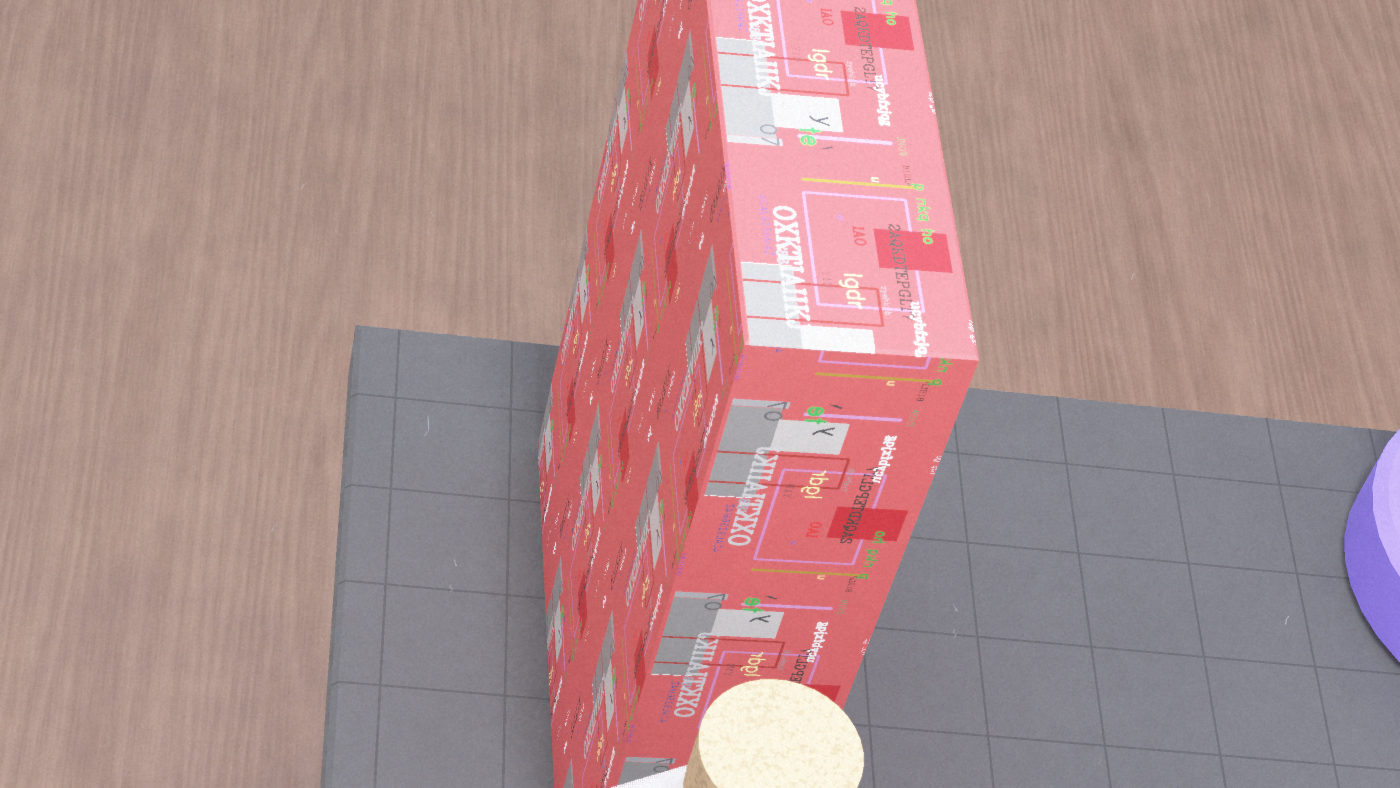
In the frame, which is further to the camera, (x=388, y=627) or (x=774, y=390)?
(x=388, y=627)

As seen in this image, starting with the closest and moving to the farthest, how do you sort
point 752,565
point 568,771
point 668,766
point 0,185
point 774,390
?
1. point 774,390
2. point 752,565
3. point 668,766
4. point 568,771
5. point 0,185

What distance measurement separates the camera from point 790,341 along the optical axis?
64.3cm

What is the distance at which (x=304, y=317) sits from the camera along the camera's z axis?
2.206m

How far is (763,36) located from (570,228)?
1.616m

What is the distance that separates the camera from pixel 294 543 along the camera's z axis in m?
2.070

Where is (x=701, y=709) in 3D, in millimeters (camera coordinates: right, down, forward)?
(0, 80, 749)

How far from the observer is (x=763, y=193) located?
671 mm

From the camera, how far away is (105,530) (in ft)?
6.716

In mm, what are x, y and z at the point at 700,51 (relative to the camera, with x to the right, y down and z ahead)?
(0, -83, 715)

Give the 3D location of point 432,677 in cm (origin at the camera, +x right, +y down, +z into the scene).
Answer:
(-8.2, 8.6, 89.6)

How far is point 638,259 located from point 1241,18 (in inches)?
76.39

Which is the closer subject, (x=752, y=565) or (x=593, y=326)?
(x=752, y=565)

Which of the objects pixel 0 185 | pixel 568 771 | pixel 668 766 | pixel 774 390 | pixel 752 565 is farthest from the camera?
pixel 0 185

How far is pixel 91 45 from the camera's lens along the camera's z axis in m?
2.349

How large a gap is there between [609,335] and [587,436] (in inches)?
1.63

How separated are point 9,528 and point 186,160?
1.254 ft

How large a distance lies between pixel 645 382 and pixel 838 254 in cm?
11.4

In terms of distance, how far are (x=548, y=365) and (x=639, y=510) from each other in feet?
0.761

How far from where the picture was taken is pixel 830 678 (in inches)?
29.24

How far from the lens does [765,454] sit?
2.202ft

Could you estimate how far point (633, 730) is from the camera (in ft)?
2.475

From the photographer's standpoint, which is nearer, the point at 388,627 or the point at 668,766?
the point at 668,766
